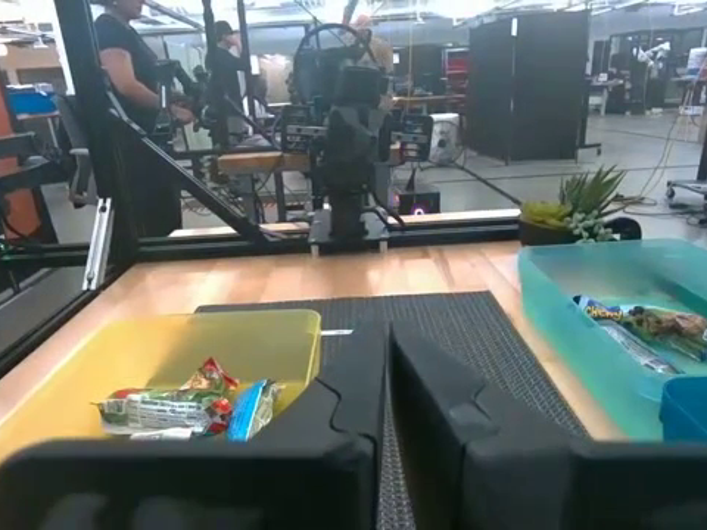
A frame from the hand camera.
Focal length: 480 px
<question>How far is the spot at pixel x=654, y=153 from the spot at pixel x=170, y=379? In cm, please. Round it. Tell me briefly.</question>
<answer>About 537 centimetres, straight-line.</answer>
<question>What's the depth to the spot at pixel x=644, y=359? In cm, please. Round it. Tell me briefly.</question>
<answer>Depth: 38 centimetres.</answer>
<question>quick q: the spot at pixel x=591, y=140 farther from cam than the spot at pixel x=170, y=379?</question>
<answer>yes</answer>
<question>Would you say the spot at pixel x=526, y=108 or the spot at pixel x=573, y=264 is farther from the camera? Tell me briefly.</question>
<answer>the spot at pixel x=526, y=108</answer>
